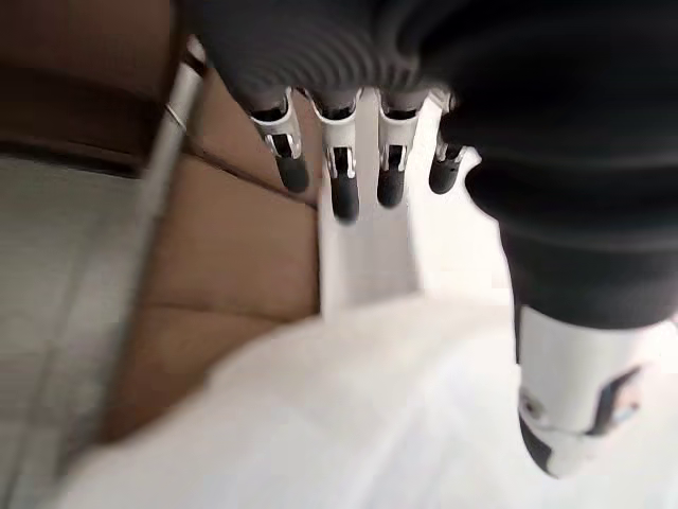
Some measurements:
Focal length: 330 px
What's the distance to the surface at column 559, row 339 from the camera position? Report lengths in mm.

About 87 millimeters.

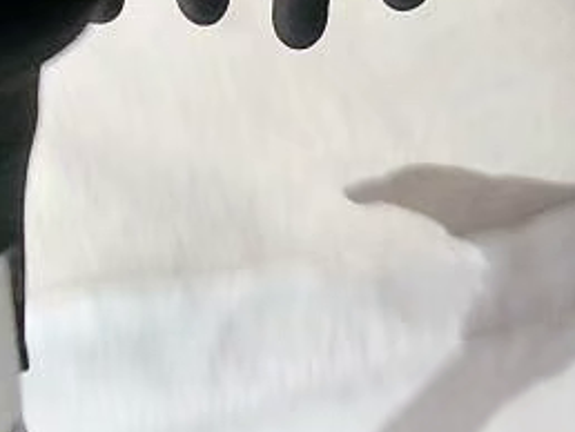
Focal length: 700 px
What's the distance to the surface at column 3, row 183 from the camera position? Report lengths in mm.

About 67 millimeters.

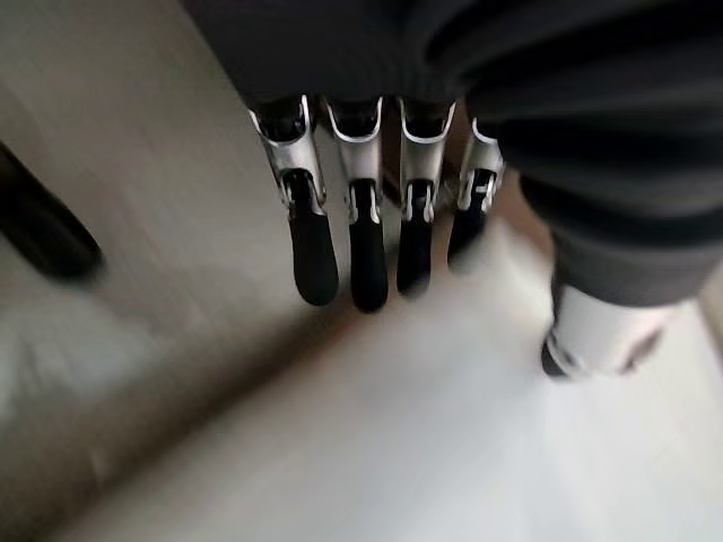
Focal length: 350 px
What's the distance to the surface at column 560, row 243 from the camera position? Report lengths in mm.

About 136 millimeters.

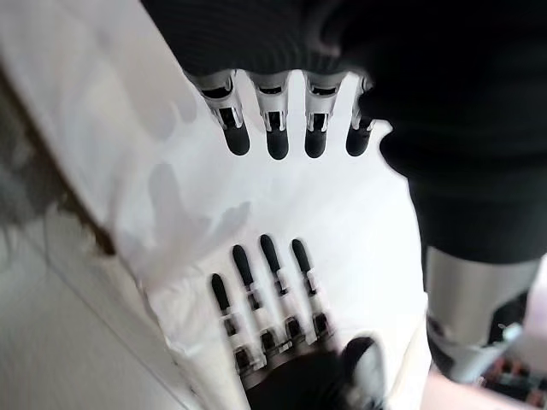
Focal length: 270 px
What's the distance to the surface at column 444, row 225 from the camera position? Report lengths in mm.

About 92 millimeters.

